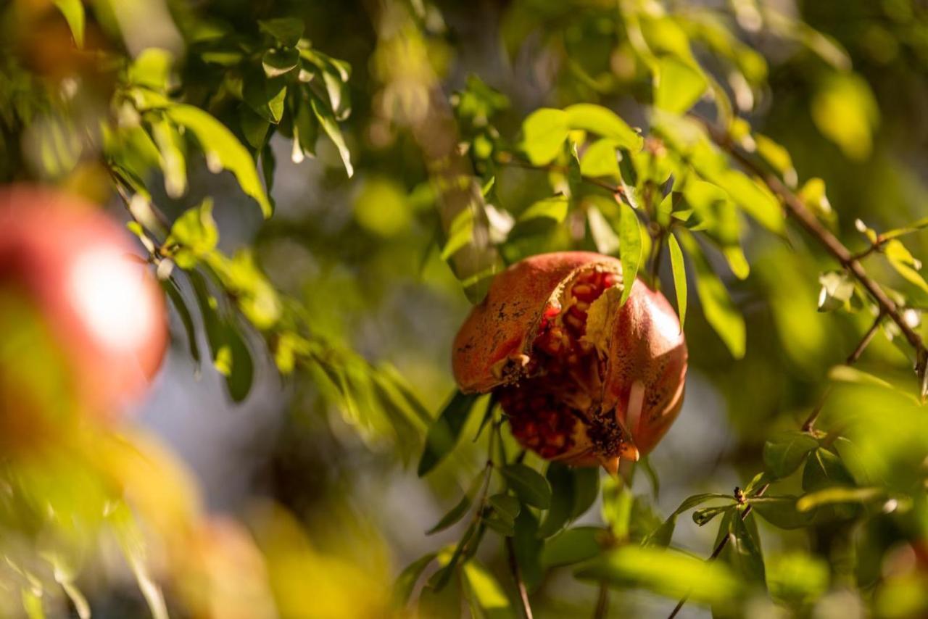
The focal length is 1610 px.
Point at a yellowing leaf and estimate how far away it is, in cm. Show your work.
Location: (847, 114)
Edges: (834, 75), (861, 159)
Span in the image = sqrt((861 - 834)^2 + (159 - 75)^2) = 88 px
Real span ≈ 4.5 cm
Depth = focal length * real span / span in the image = 1610 * 4.5 / 88 = 82.3 cm
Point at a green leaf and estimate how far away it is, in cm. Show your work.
Location: (662, 573)
Edges: (576, 570), (739, 585)
Span in the image = sqrt((739 - 576)^2 + (585 - 570)^2) = 164 px
Real span ≈ 4.2 cm
Depth = focal length * real span / span in the image = 1610 * 4.2 / 164 = 41.2 cm
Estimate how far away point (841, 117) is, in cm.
81.6
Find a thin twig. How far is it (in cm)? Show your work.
Location: (847, 362)
Edges: (802, 430), (882, 314)
Span in the image = sqrt((882 - 802)^2 + (430 - 314)^2) = 141 px
Real span ≈ 4.8 cm
Depth = focal length * real span / span in the image = 1610 * 4.8 / 141 = 54.8 cm
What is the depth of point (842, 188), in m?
0.945
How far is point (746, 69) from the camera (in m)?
0.686
